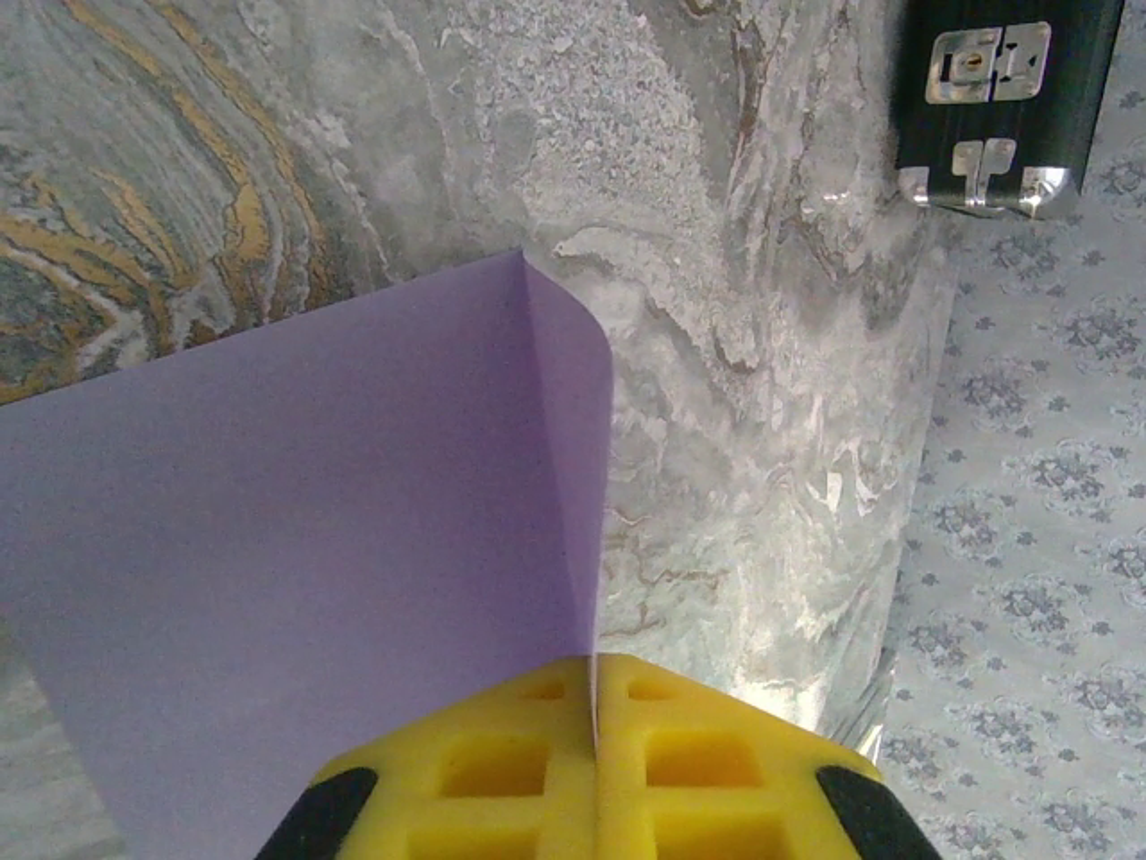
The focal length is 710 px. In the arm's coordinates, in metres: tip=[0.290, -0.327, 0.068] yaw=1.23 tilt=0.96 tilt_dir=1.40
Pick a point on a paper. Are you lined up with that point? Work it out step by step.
Paper: at (289, 536)
Spot straight below the gripper: (357, 586)
Error right in the image ≈ -0.010 m
Error up in the image ≈ 0.014 m
Image right, in the arm's axes = (cos(yaw), sin(yaw)) = (cos(1.23), sin(1.23)) = (0.334, 0.942)
Image up, in the arm's axes = (-sin(yaw), cos(yaw)) = (-0.942, 0.334)
Move = error right × image right + error up × image up = -0.010 × (0.334, 0.942) + 0.014 × (-0.942, 0.334) = (-0.017, -0.005) m
Goal = tip + move = (0.290, -0.327) + (-0.017, -0.005) = (0.273, -0.332) m
Distance to move = √((-0.017)² + (-0.005)²) = 0.018 m
Lined up (within 0.02 m)? 0.018 < 0.02, so yes
